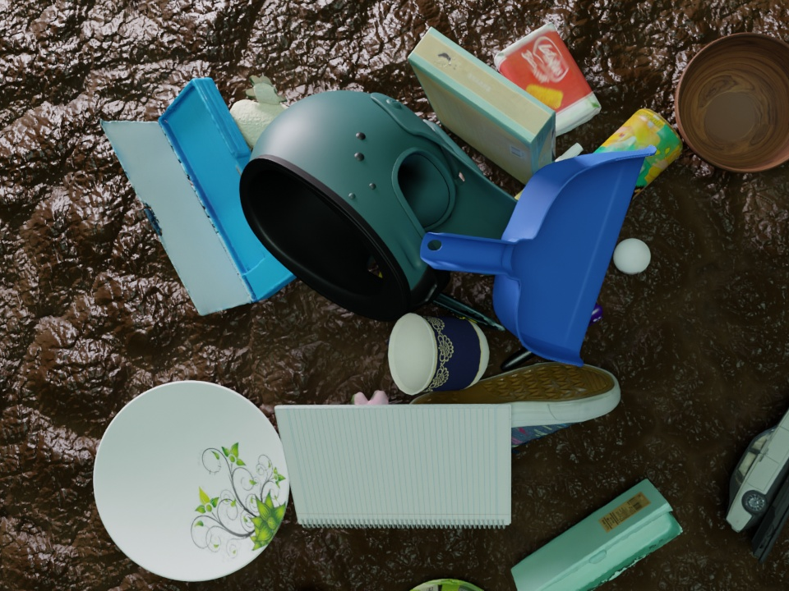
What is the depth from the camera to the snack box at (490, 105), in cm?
76.7
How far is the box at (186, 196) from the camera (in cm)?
82.4
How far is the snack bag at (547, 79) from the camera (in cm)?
84.8
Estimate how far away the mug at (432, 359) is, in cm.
83.4
